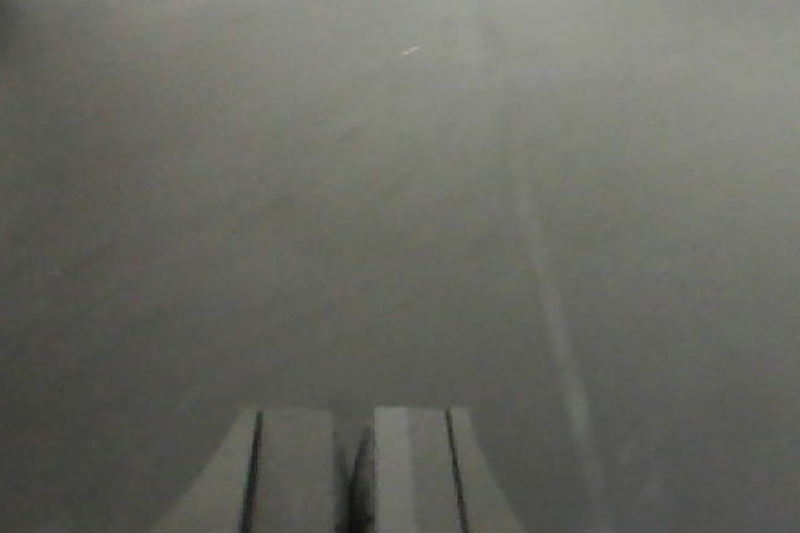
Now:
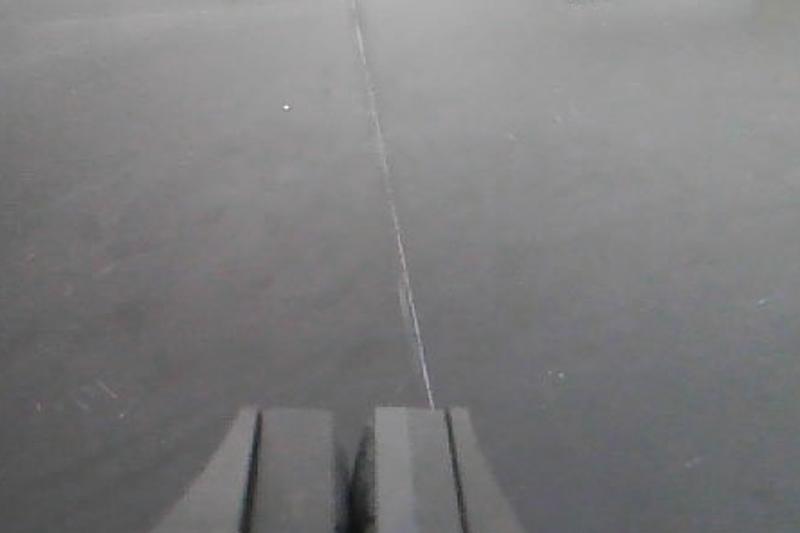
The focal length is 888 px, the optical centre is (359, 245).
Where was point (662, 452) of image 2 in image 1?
[749, 327]
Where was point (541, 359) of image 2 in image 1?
[644, 254]
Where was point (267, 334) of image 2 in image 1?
[404, 225]
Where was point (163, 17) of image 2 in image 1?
out of view
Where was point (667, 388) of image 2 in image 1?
[756, 280]
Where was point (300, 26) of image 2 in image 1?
out of view
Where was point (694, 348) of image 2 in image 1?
[782, 252]
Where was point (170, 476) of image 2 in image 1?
[329, 322]
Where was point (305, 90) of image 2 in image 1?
[427, 38]
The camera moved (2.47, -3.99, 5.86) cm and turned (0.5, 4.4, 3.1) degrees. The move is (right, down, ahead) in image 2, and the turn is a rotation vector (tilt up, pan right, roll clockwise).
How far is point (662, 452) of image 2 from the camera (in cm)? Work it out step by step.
Match in image 1: (749, 327)
Lens distortion: small
Without the rotation = (749, 327) rotated by (-0.5, -4.4, -3.1) degrees = (674, 313)
Shift in y = 313 - 452 = -139 px
Pixels from centre = 313 - 245 = 68 px
Depth = (focal length * move down - pixels from centre * move ahead) / shift = (888 * (-3.99) - 68 * 5.86) / (-139) = (-3543.12 - 398.48) / (-139) = -3941.6 / (-139) = 28.4 cm
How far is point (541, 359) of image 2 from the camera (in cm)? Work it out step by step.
Match in image 1: (644, 254)
Lens distortion: small
Without the rotation = (644, 254) rotated by (-0.5, -4.4, -3.1) degrees = (571, 248)
Shift in y = 248 - 359 = -111 px
Pixels from centre = 248 - 245 = 3 px
Depth = (focal length * move down - pixels from centre * move ahead) / shift = (888 * (-3.99) - 3 * 5.86) / (-111) = (-3543.12 - 17.58) / (-111) = -3560.7 / (-111) = 32.1 cm
